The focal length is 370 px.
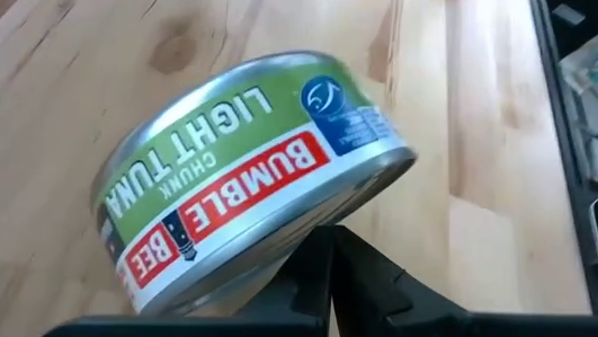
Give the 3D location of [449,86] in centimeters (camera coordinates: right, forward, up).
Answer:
(9.8, 23.7, 5.3)

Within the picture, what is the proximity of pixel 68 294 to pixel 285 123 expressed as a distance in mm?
98

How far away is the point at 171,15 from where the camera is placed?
181mm

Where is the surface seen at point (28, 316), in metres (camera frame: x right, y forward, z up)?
(-0.083, 0.110, -0.045)

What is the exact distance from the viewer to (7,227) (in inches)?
4.65

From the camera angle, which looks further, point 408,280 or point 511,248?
point 511,248

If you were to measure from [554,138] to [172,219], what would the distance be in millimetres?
278

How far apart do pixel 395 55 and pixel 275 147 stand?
0.187 meters

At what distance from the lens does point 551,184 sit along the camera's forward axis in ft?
0.757

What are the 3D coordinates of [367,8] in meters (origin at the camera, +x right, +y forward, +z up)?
(0.045, 0.242, 0.105)

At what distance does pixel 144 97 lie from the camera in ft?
0.514

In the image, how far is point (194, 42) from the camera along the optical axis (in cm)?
17.9

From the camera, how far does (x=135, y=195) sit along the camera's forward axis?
0.072 m

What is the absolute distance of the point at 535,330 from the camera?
0.035m

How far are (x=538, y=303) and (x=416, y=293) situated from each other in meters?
0.165

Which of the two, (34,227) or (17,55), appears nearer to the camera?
(34,227)

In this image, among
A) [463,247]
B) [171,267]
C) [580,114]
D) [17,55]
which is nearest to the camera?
[171,267]

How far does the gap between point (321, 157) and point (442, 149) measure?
158mm

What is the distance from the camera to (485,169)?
0.704ft

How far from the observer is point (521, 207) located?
0.693 feet

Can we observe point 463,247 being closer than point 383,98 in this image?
Yes

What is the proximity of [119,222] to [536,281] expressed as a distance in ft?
0.677

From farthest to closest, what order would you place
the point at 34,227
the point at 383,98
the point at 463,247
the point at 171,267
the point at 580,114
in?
1. the point at 580,114
2. the point at 383,98
3. the point at 463,247
4. the point at 34,227
5. the point at 171,267
